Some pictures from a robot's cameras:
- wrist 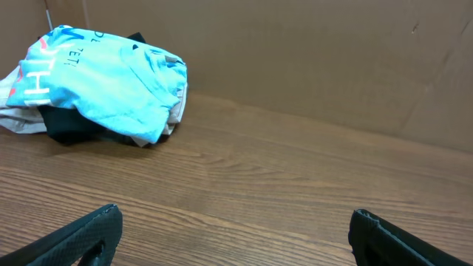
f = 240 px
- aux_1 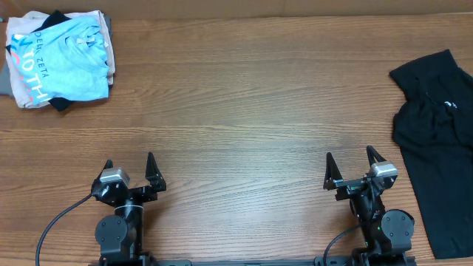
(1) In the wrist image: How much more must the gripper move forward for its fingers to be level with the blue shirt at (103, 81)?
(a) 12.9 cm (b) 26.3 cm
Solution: b
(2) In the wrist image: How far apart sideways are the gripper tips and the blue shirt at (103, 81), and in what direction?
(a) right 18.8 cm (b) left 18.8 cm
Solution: b
